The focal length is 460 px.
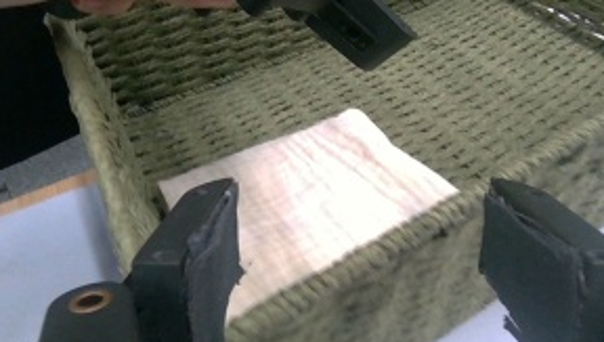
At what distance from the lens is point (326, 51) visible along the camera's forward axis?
389 millimetres

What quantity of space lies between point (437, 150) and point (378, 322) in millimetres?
174

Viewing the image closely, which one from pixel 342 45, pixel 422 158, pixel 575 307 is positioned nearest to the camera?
pixel 575 307

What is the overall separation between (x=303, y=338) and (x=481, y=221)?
0.064 m

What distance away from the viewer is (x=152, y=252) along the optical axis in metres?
0.071

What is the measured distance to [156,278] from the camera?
68mm

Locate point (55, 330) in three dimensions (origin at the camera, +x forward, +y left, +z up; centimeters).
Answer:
(6.1, 3.3, -2.1)

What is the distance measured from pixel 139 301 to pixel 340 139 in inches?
8.36

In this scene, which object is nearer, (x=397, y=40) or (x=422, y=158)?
(x=397, y=40)

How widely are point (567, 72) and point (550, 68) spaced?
12 mm

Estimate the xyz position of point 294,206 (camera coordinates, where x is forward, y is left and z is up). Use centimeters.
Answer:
(25.2, 0.4, -2.0)

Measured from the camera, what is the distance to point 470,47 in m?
0.375

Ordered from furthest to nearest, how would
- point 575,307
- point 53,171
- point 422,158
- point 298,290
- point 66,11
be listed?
point 53,171 → point 422,158 → point 66,11 → point 298,290 → point 575,307

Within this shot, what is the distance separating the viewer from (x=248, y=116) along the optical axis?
340 millimetres

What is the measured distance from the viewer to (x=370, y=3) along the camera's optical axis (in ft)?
0.505

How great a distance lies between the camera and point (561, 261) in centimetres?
7.0

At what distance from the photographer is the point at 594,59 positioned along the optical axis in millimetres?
350

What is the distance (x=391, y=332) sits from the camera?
0.551ft

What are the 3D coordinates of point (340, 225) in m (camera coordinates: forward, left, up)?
(0.240, -0.021, -0.029)

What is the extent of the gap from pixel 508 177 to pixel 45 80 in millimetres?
1152

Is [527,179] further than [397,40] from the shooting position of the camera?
No

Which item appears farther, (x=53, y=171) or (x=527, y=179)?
(x=53, y=171)

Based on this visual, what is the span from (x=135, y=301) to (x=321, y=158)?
20.7cm
